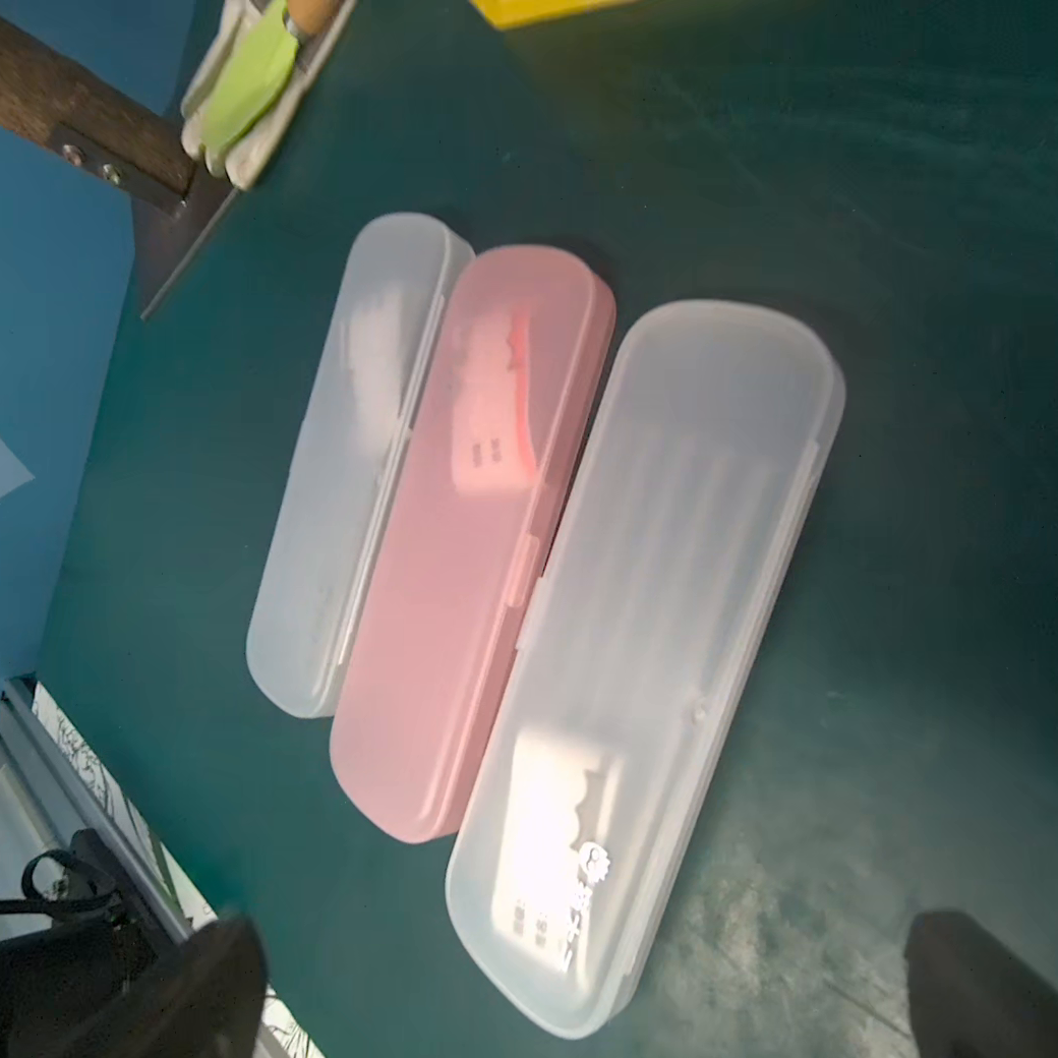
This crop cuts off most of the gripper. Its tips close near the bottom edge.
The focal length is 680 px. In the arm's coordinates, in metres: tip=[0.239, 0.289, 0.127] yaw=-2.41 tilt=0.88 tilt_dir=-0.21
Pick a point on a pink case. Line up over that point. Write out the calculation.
Pink case: at (529, 315)
Going straight down, the gripper lands at: (837, 851)
Error right in the picture: about -0.096 m
Error up in the picture: about 0.175 m
Picture right, in the arm's axes = (cos(yaw), sin(yaw)) = (cos(-2.41), sin(-2.41)) = (-0.744, -0.668)
Picture up, in the arm's axes = (-sin(yaw), cos(yaw)) = (0.668, -0.744)
Move = error right * picture right + error up * picture up = -0.096 * (-0.744, -0.668) + 0.175 * (0.668, -0.744) = (0.188, -0.066) m
Goal = tip + move = (0.239, 0.289) + (0.188, -0.066) = (0.427, 0.223) m
Length of the move = sqrt(0.188^2 + (-0.066)^2) = 0.199 m
Already lined up (within 0.02 m)? 0.199 >= 0.02, so no
